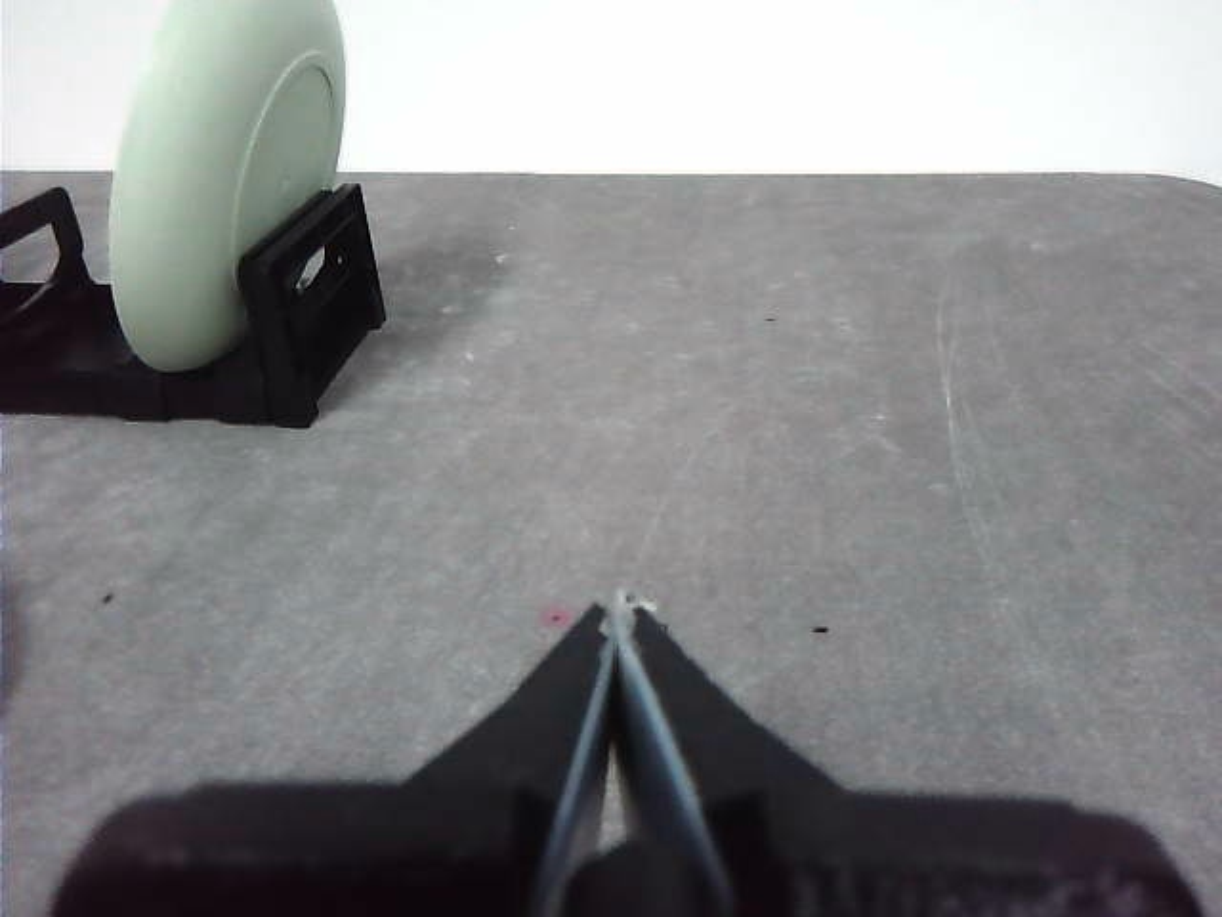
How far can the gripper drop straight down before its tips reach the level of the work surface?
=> Approximately 11.3 cm
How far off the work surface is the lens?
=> Approximately 20.9 cm
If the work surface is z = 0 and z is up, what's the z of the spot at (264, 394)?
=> Approximately 1.5 cm
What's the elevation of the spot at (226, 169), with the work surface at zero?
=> Approximately 11.7 cm
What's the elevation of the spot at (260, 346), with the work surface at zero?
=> Approximately 3.9 cm
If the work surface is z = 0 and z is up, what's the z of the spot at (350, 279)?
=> Approximately 3.3 cm
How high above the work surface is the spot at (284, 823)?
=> Approximately 16.8 cm
